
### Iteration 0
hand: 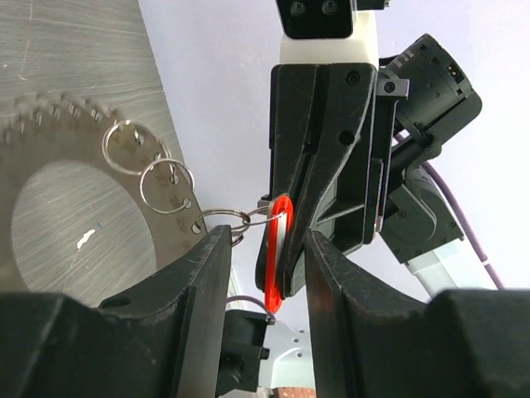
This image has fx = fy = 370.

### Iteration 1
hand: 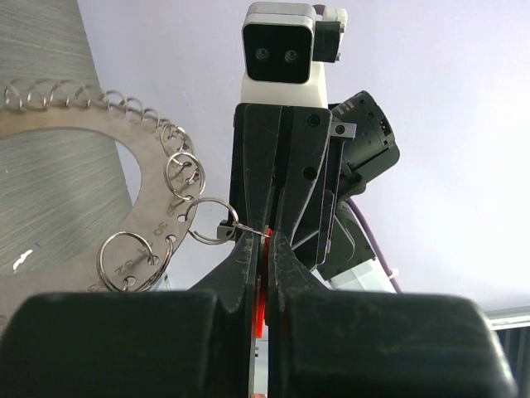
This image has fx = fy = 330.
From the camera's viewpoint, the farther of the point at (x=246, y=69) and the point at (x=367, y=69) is the point at (x=367, y=69).
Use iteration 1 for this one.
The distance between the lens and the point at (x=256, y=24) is 182mm.
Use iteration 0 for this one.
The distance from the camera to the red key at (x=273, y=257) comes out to 142mm.
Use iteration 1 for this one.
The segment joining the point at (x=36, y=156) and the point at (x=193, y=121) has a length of 300mm.
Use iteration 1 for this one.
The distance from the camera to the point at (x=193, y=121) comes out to 629mm.
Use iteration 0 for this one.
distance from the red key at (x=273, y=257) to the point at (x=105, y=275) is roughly 333mm
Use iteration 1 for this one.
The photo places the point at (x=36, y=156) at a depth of 379mm.
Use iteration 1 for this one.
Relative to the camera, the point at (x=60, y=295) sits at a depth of 34mm.
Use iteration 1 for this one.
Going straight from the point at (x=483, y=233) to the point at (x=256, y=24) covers 719mm.
